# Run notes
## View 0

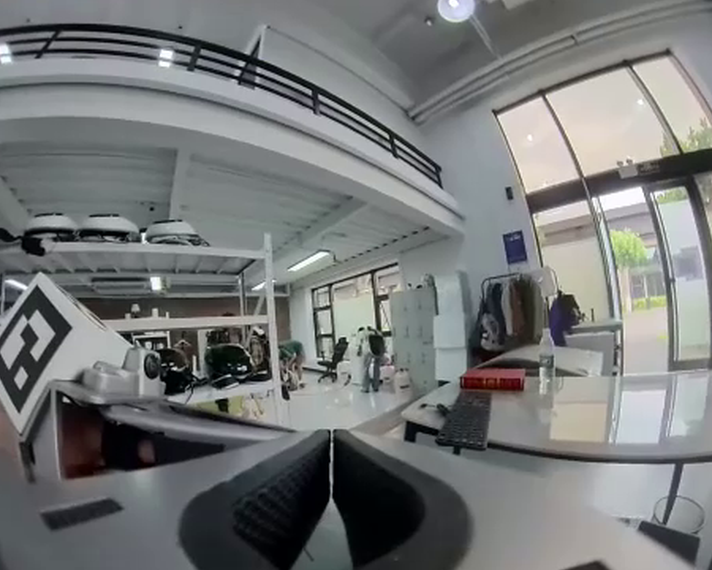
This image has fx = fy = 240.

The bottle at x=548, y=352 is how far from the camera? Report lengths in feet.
The depth is 2.8 ft.
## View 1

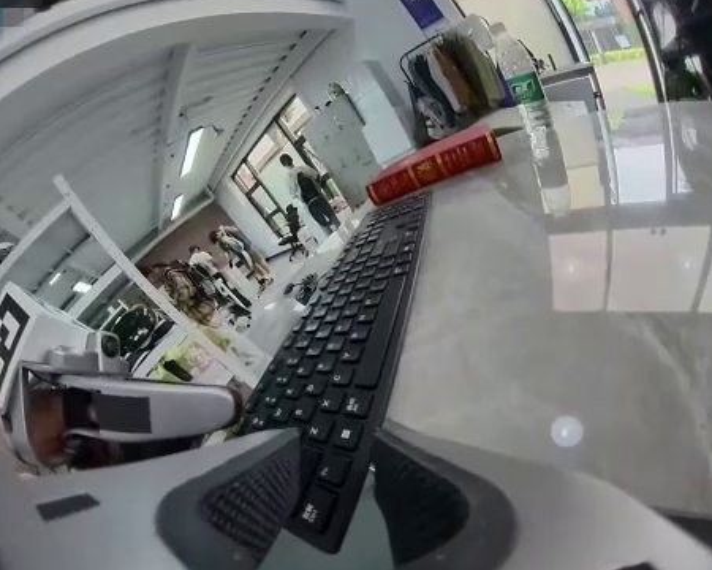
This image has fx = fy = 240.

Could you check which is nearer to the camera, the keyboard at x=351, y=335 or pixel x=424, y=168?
Closer: the keyboard at x=351, y=335
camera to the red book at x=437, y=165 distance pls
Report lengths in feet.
It's about 1.4 ft away.
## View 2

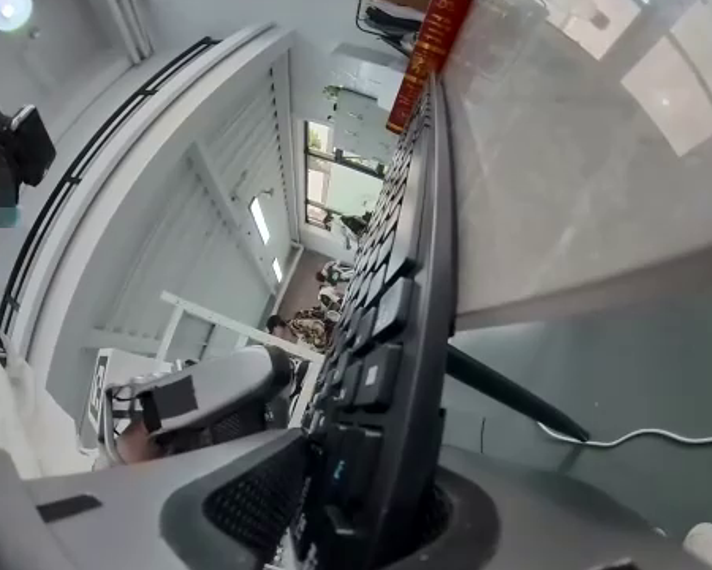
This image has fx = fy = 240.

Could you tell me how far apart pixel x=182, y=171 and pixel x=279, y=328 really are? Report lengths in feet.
~6.3 ft
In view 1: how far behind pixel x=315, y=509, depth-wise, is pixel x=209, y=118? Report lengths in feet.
by 8.9 ft
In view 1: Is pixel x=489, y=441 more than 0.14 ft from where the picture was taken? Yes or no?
yes
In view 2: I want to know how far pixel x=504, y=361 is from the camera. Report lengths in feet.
About 3.0 ft.
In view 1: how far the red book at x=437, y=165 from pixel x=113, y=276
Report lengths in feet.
About 4.3 ft, straight-line.
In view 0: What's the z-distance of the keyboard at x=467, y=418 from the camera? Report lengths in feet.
Close to 2.0 ft.
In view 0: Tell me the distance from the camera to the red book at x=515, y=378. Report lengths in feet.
Looks like 2.8 ft.
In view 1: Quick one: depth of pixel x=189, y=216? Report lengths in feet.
Somewhere near 15.8 ft.
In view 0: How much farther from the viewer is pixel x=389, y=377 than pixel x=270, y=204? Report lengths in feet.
By about 4.4 ft.
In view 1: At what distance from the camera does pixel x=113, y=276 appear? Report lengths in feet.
Looks like 2.6 ft.
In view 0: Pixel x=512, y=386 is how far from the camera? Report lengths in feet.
2.8 ft, roughly.
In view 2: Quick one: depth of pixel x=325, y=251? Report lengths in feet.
The camera is 17.2 ft from pixel x=325, y=251.
